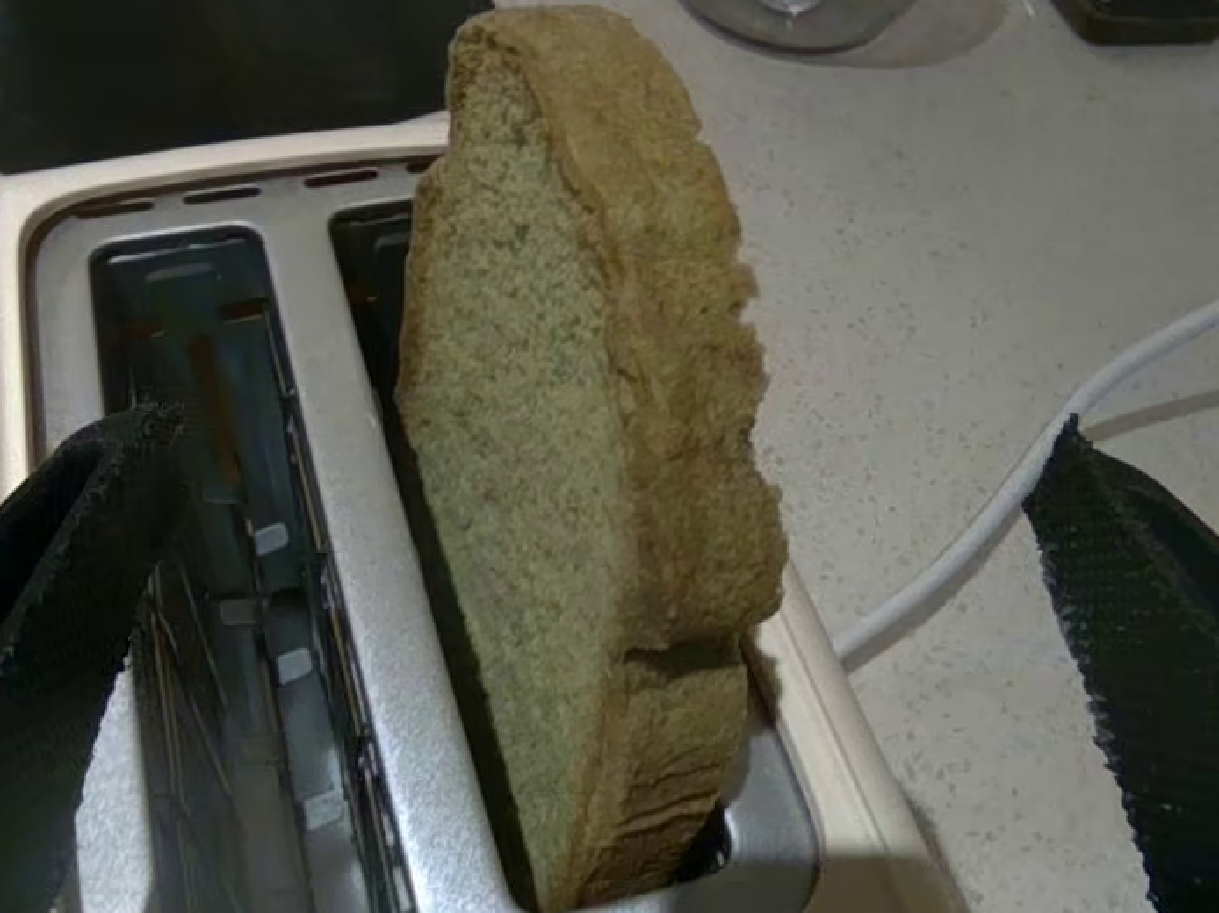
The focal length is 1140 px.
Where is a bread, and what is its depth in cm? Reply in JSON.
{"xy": [585, 376], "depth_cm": 11.7}
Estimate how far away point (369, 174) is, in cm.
21.9
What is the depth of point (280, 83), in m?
0.438
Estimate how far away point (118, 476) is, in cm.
10.9
